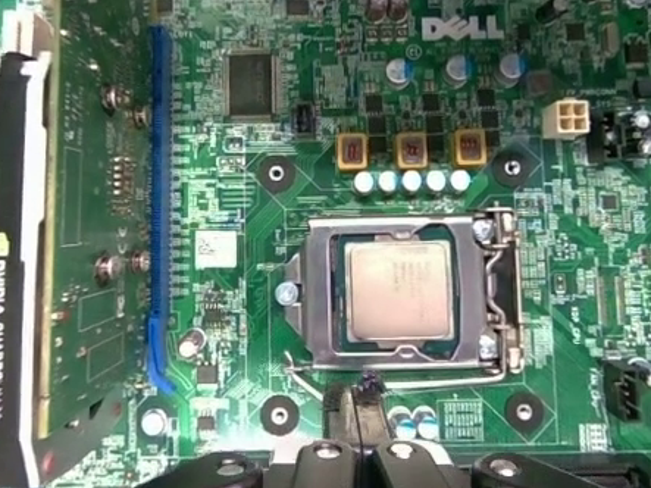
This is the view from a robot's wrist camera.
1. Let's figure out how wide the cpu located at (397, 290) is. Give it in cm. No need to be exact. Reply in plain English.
About 3 cm, judging by the image.
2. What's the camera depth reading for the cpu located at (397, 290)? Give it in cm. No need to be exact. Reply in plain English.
It's roughly 18 cm from the lens.
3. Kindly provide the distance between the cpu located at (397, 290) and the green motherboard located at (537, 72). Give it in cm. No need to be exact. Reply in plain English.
Looks like 8 cm.
